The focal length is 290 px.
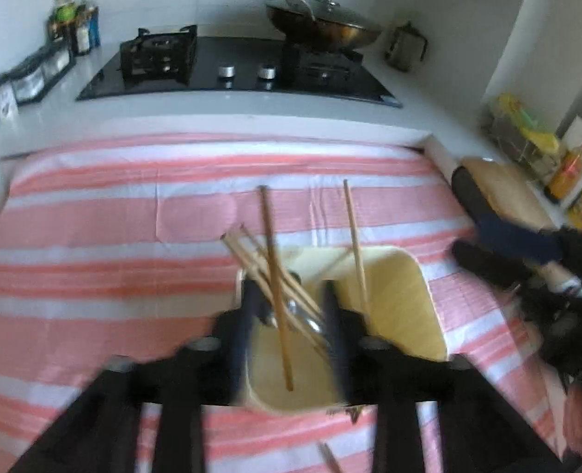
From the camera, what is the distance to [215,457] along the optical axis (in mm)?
213

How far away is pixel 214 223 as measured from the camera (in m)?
0.380

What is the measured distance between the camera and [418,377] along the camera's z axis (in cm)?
6.6

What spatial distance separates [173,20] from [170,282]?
883 mm

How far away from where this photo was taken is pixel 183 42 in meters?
0.553

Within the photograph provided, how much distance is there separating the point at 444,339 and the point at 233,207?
0.317m

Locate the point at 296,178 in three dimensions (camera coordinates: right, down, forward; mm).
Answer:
(8, -94, 458)

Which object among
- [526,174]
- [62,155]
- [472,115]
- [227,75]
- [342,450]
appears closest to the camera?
[342,450]

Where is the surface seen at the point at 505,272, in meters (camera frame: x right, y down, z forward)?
(0.096, 0.018, 0.101)

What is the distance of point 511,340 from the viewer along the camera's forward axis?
330mm

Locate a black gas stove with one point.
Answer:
(238,67)

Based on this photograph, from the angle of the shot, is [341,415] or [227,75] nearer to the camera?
[341,415]

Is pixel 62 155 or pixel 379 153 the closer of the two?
pixel 62 155

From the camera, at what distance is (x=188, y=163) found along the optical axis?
43.3 centimetres

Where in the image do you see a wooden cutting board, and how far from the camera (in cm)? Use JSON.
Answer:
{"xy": [515, 192], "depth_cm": 46.6}

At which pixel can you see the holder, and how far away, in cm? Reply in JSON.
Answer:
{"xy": [408, 304], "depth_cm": 24.2}

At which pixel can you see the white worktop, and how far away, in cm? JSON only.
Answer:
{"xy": [215, 113], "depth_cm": 44.6}

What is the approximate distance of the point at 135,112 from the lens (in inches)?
16.44

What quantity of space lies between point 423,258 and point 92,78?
0.803 meters

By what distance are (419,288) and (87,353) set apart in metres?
0.349

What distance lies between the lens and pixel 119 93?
44.9 centimetres

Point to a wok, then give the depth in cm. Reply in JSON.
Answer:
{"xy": [326, 26], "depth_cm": 49.8}

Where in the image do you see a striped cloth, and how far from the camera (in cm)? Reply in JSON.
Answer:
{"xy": [103, 243], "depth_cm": 32.2}
